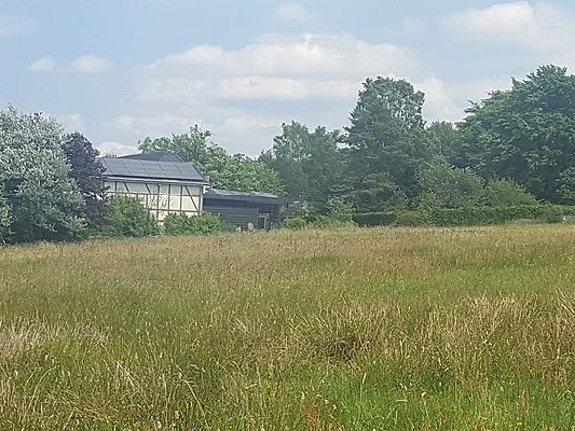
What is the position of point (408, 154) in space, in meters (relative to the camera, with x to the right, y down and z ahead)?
(6.50, -3.26, 67.81)

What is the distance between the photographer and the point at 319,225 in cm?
5349

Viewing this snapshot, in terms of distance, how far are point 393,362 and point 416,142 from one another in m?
60.7

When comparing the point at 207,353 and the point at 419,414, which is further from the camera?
the point at 207,353

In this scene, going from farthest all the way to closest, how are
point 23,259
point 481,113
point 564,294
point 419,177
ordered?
point 481,113
point 419,177
point 23,259
point 564,294

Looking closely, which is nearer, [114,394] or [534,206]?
[114,394]

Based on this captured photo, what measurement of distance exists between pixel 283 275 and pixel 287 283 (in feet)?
5.78

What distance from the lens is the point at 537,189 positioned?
6625cm

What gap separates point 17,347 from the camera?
33.7 ft

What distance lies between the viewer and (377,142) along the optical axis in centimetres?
7041

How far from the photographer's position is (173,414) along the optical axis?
24.2 ft

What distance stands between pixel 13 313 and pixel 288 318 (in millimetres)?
3463

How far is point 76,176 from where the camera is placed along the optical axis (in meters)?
48.0

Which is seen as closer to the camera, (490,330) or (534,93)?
(490,330)

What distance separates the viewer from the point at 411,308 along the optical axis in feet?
40.5

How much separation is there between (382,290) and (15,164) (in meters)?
30.8

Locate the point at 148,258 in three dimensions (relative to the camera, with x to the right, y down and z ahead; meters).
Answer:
(-2.57, 0.80, 24.55)

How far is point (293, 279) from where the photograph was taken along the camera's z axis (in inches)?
713

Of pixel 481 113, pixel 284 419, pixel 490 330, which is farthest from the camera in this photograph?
pixel 481 113

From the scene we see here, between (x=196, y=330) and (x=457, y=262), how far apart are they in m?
10.1

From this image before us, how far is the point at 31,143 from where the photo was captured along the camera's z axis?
45.3 meters

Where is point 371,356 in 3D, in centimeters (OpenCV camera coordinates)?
(63, 104, 937)

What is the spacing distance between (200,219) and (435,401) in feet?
167
